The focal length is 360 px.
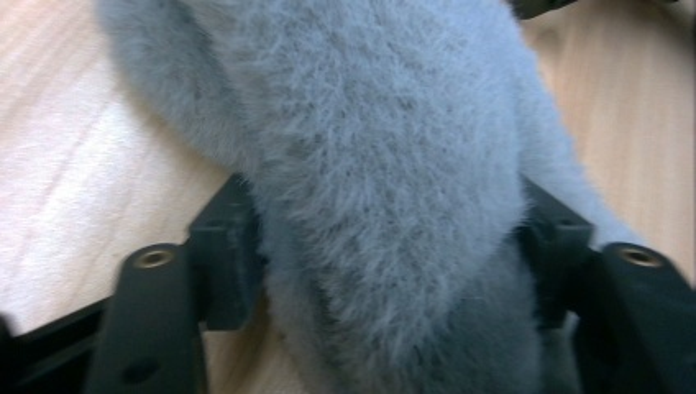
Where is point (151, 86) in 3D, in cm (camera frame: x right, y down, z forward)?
(-4.9, -2.8, 8.8)

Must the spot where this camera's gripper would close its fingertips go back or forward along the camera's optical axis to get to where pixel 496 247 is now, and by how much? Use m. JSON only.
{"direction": "back", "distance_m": 0.033}

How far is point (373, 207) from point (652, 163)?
204 millimetres

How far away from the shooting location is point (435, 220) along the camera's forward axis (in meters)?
0.08

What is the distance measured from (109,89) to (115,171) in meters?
0.03

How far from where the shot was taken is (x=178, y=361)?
0.05 m

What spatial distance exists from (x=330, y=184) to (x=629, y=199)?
6.97 inches

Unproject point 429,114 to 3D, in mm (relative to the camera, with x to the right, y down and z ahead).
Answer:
(18, -18, 78)

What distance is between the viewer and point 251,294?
7.7 cm

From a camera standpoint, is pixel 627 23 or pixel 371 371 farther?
pixel 627 23

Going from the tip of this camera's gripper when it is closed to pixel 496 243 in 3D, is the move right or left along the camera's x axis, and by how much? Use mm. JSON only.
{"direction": "right", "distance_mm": 23}

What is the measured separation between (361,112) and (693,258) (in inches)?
8.28

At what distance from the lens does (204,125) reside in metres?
0.09

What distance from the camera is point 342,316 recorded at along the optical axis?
0.08m

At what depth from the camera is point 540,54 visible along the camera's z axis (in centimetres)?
18.7

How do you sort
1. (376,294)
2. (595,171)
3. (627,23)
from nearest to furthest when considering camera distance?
(376,294)
(595,171)
(627,23)

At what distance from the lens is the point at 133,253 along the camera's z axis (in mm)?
68

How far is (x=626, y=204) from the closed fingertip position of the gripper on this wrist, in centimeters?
14.2

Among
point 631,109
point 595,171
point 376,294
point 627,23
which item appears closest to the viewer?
point 376,294

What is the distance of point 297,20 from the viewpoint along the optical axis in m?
0.07

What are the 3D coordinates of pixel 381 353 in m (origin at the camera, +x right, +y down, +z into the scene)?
(0.007, 0.033, 0.074)

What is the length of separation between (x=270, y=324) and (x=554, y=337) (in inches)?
2.59

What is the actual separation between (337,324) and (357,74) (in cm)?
5.4

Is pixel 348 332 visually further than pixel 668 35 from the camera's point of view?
No

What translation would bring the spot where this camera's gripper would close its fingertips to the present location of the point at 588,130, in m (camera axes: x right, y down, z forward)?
(0.114, -0.041, 0.069)

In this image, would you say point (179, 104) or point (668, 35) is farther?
point (668, 35)

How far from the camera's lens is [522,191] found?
8.7cm
